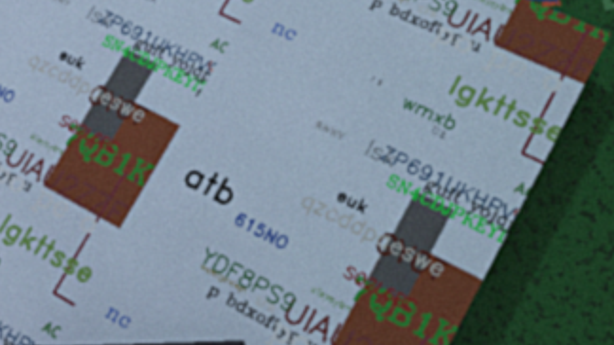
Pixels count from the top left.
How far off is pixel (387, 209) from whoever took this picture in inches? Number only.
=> 6.2
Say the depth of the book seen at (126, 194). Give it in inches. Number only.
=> 6.4
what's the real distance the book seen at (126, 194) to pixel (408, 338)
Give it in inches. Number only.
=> 2.3
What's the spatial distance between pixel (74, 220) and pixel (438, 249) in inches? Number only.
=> 2.7
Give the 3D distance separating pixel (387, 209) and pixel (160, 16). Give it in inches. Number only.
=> 2.4
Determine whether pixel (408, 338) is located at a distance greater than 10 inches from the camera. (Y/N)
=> N
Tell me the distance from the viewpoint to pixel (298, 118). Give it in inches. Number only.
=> 6.4
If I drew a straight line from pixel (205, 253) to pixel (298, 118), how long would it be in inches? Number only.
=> 1.2
